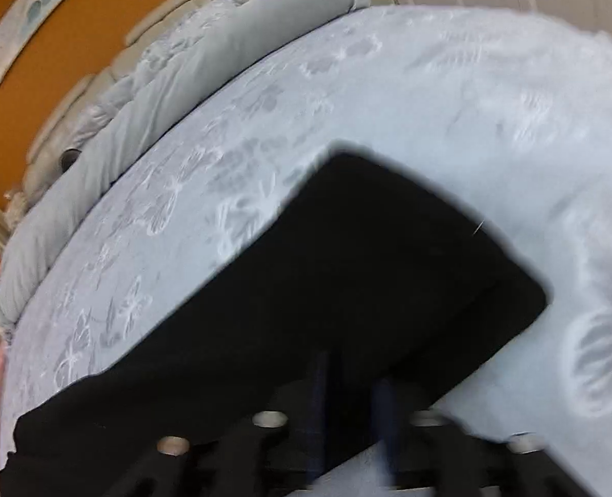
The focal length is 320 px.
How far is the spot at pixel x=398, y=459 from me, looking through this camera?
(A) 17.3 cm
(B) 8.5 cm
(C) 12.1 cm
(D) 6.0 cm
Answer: (D) 6.0 cm
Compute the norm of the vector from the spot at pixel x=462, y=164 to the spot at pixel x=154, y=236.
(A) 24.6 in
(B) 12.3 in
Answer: (B) 12.3 in
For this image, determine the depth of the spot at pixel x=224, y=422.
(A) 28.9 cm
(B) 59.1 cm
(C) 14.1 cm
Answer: (C) 14.1 cm
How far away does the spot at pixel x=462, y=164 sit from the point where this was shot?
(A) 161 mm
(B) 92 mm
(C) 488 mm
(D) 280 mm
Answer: (A) 161 mm
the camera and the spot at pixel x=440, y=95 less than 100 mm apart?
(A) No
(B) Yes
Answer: (A) No
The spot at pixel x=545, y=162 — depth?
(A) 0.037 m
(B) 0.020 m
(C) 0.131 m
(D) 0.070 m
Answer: (C) 0.131 m
